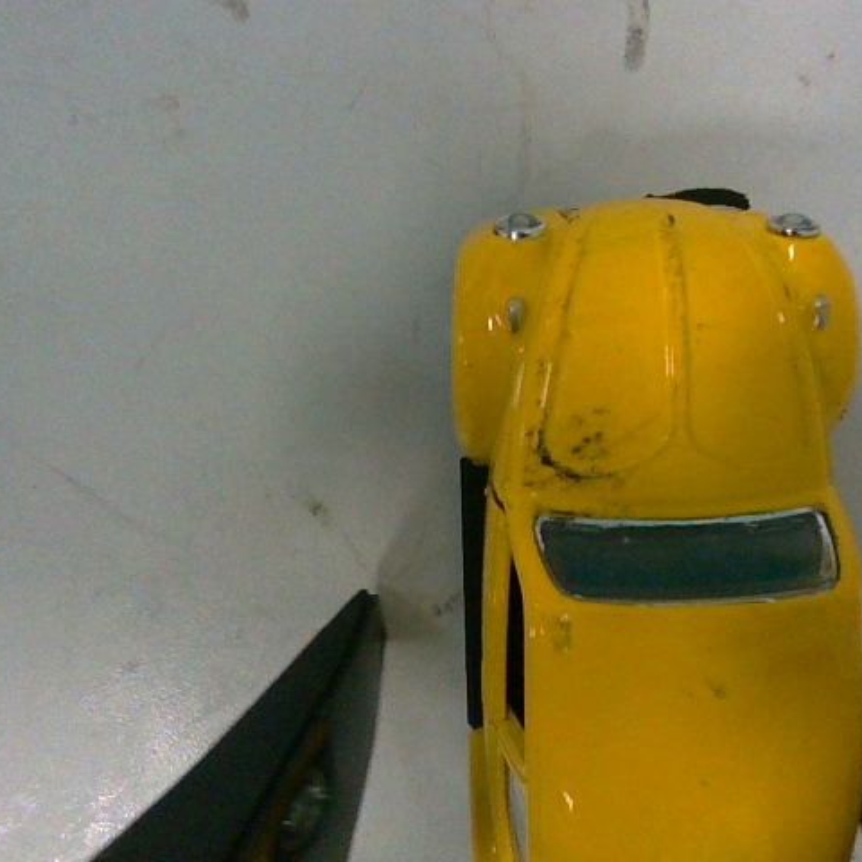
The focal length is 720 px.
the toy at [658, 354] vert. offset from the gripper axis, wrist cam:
up 4.0cm
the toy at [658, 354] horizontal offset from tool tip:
right 0.9cm
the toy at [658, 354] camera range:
7.4cm
